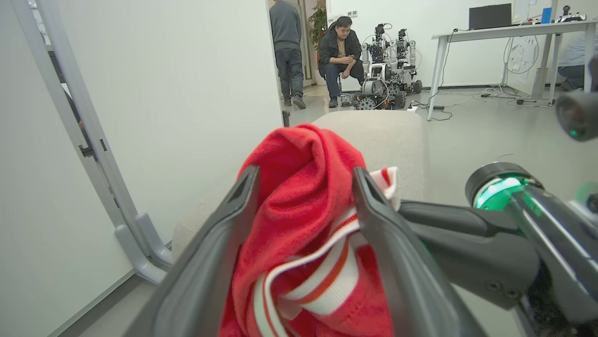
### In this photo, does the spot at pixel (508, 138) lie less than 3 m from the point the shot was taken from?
Yes.

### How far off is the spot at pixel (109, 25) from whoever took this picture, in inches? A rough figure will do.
~24 in.

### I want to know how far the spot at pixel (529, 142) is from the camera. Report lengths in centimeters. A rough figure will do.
~141 cm.

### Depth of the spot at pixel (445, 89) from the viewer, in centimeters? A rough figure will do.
~306 cm.

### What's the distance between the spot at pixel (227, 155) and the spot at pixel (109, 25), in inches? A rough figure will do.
~24 in.

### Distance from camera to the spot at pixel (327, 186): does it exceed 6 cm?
Yes.

